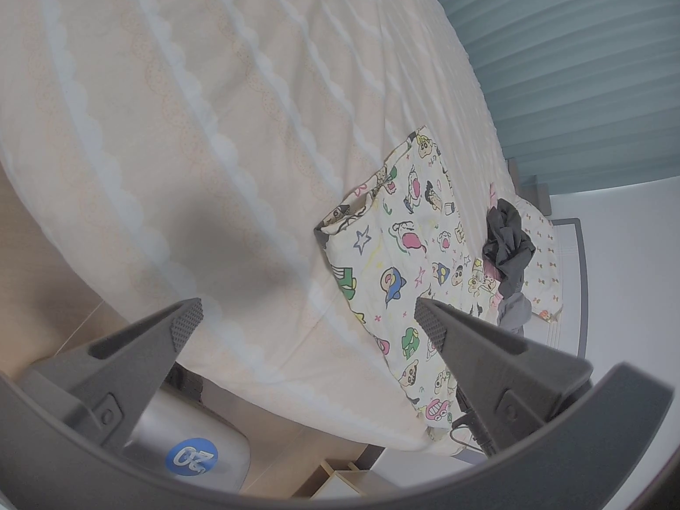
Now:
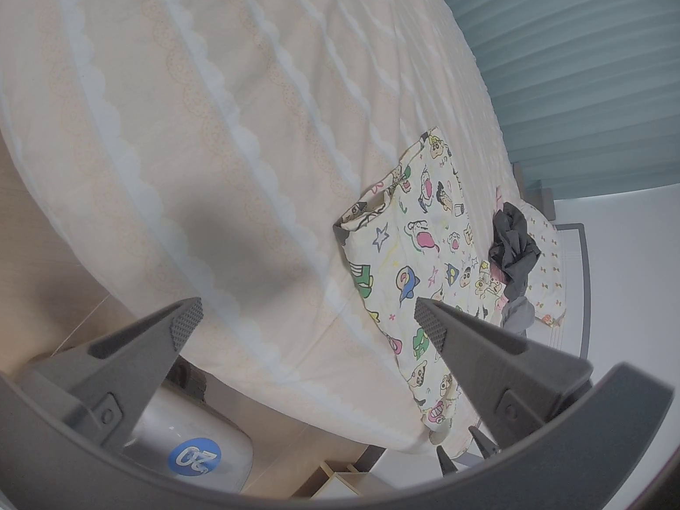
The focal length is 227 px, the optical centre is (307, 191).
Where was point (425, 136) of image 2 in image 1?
[413, 136]
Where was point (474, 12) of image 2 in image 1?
[466, 9]
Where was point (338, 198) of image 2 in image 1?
[319, 202]
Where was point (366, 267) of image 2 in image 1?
[348, 270]
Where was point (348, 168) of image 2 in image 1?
[330, 171]
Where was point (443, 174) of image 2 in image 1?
[432, 173]
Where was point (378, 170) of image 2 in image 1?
[362, 173]
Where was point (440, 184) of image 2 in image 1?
[429, 184]
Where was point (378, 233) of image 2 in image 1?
[359, 236]
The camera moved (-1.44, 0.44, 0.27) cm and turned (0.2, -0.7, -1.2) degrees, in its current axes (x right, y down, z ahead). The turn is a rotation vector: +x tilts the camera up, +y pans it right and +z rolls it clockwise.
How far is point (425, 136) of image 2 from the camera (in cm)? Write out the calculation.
In image 1: (413, 136)
Lens distortion: too large to triangulate
Estimated depth ≈ 33.8 cm
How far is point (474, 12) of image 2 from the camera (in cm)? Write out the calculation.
In image 1: (466, 9)
Lens distortion: too large to triangulate
Estimated depth ≈ 90.7 cm
